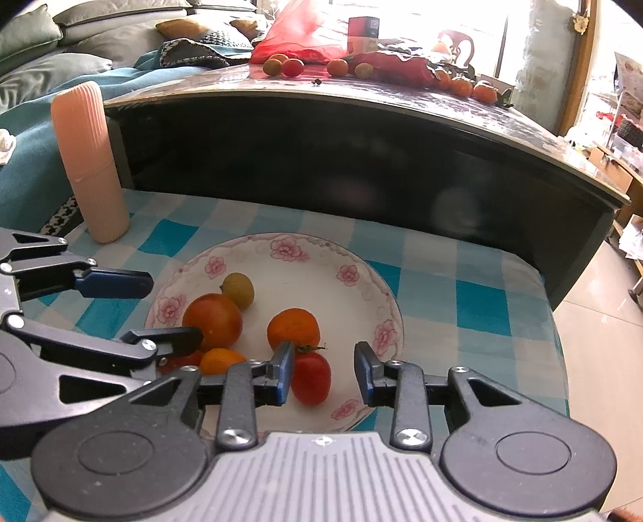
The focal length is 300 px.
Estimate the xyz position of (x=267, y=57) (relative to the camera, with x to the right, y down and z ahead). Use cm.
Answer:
(-12.6, -50.8, 54.0)

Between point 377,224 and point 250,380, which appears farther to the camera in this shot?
point 377,224

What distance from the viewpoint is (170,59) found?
481mm

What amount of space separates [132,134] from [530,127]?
53.4 centimetres

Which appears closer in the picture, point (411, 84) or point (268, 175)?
point (268, 175)

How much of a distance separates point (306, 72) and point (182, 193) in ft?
0.822

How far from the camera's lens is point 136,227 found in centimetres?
30.3

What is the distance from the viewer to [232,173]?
1.005ft

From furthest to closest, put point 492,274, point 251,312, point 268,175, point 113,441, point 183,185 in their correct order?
point 183,185 → point 268,175 → point 492,274 → point 251,312 → point 113,441

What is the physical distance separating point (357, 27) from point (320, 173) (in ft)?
1.379

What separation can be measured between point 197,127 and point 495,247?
1.123 feet

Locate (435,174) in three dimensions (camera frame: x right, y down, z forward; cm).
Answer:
(10.4, -9.6, 24.9)

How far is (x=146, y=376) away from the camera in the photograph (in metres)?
0.102

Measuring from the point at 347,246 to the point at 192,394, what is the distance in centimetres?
23.1

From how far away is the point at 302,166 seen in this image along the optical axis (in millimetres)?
280

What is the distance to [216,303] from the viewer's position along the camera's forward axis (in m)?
0.183

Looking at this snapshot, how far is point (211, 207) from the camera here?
1.074 feet

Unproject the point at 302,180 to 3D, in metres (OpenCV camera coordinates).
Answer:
(-0.019, -0.100, 0.292)

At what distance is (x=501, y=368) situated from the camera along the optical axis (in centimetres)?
19.9

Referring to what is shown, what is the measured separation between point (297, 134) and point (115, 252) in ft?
0.755

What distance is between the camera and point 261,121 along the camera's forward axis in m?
0.250

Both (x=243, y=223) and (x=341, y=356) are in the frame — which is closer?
(x=341, y=356)

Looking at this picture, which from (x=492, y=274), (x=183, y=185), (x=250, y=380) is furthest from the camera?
(x=183, y=185)
